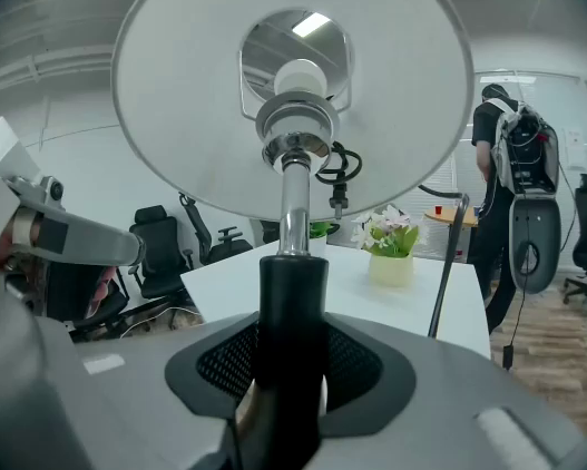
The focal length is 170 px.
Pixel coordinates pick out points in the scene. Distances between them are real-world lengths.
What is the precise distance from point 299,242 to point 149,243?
195.6cm

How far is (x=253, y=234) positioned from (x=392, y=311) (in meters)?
2.294

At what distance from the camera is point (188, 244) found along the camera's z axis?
1.808 m

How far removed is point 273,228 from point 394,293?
6.238 ft

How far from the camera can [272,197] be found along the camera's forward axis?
0.168 meters

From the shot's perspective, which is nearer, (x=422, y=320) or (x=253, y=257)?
(x=422, y=320)

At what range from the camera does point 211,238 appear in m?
1.745

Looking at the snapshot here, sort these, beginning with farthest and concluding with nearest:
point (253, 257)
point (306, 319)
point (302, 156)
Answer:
point (253, 257) → point (302, 156) → point (306, 319)

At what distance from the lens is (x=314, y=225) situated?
578 mm

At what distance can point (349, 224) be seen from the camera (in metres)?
2.629

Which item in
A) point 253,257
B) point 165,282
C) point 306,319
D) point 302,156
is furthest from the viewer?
point 165,282

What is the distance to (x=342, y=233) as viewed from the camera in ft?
9.047

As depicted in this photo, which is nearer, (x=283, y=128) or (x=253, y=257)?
(x=283, y=128)

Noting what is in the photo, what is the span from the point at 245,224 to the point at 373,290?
2167 mm

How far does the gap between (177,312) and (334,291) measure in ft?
5.830

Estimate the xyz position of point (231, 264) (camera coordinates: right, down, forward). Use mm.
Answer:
(-261, 124, 679)

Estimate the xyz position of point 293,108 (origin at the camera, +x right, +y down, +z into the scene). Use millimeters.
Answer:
(0, -83, 94)

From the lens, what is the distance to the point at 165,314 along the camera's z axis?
1414mm

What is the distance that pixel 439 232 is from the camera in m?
1.711

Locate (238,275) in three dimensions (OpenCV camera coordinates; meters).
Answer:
(-0.192, 0.144, 0.571)

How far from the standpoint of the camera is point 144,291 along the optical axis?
1.114 m

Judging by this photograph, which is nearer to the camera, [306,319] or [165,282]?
[306,319]

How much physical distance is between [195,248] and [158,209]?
2.031 feet
